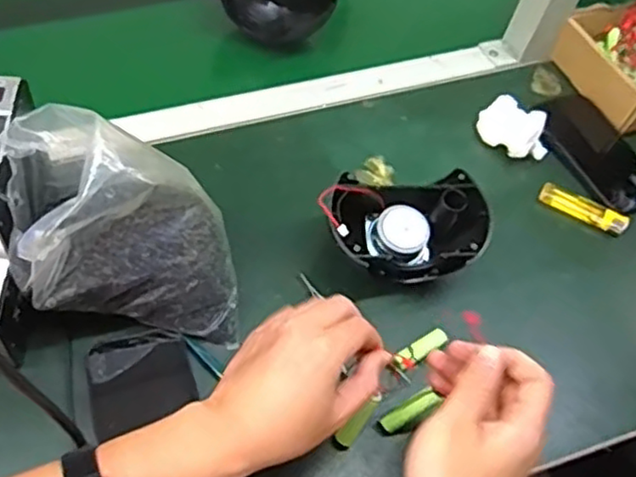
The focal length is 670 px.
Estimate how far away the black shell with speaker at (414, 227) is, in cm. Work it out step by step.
Edges: (329, 228), (490, 224)
Physical size ≈ 13.9 cm
Size in pixels = √((490 − 329)² + (228 − 224)²) = 161 px
Distance from the camera = focal length × physical size ÷ size in pixels = 670 × 13.9 ÷ 161 = 57.8 cm
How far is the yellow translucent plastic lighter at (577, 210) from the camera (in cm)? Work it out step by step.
Edges: (539, 191), (626, 229)
Physical size ≈ 9.1 cm
Size in pixels = √((626 − 539)² + (229 − 191)²) = 95 px
Distance from the camera = focal length × physical size ÷ size in pixels = 670 × 9.1 ÷ 95 = 64.2 cm
